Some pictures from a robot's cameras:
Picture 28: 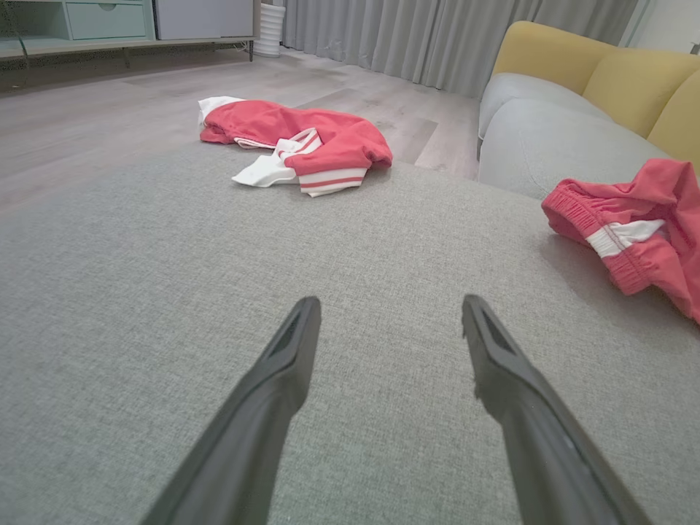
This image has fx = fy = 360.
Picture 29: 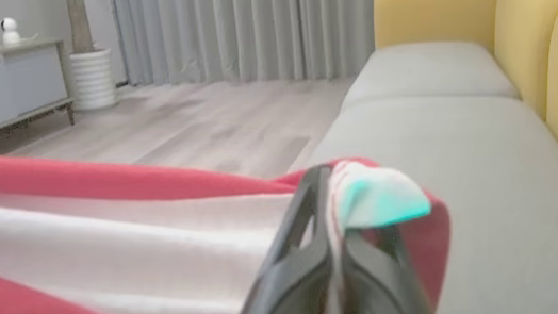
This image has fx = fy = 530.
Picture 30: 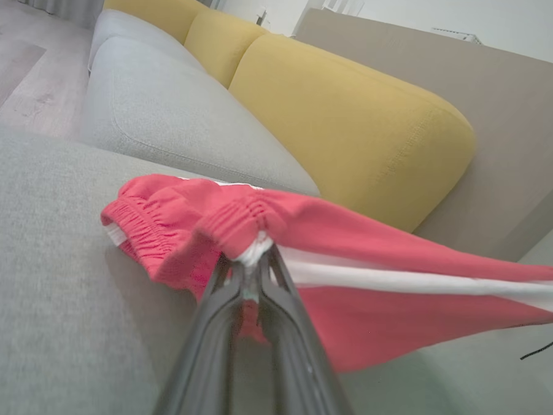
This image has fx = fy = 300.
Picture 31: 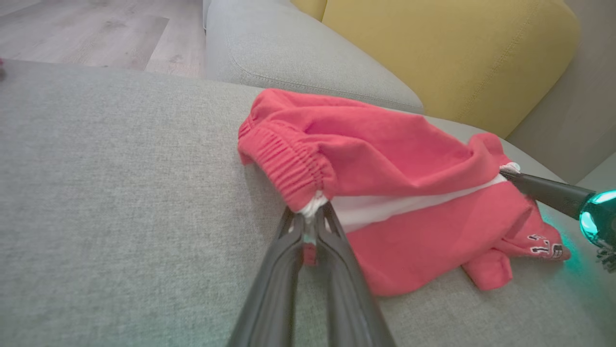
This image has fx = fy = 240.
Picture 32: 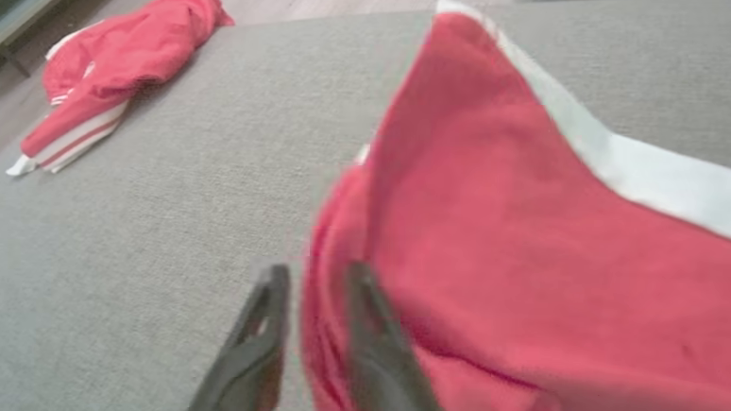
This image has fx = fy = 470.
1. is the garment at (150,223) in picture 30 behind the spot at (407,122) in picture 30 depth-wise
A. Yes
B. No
B.
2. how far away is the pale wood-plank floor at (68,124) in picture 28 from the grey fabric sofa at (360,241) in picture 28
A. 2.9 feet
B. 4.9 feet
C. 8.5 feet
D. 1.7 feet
B.
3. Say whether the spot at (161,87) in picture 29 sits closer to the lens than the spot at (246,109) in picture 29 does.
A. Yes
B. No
B.
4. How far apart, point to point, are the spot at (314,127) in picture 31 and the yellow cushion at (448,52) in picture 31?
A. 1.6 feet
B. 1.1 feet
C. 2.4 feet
C.
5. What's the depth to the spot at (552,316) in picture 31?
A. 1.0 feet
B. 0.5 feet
B.
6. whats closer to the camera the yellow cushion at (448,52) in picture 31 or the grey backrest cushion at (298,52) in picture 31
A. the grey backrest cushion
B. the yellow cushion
A.
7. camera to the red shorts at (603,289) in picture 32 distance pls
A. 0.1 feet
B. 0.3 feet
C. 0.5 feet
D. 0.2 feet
C.
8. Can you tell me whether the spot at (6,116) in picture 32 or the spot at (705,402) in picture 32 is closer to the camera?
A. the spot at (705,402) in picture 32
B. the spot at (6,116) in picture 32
A.
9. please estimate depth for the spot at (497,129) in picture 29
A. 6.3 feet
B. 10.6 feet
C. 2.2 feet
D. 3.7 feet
D.
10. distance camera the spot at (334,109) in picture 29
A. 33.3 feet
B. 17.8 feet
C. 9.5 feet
C.
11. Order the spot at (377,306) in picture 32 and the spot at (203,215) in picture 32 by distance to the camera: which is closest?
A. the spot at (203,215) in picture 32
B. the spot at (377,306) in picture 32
B.
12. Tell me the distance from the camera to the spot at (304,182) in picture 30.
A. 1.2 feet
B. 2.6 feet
B.
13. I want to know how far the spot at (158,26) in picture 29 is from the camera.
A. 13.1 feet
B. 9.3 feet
A.
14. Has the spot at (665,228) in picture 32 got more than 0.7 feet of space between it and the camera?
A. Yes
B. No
B.
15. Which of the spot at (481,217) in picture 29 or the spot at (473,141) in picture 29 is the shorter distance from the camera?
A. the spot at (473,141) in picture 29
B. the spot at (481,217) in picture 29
B.
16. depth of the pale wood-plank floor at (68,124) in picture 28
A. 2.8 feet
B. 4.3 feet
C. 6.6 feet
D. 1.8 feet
B.
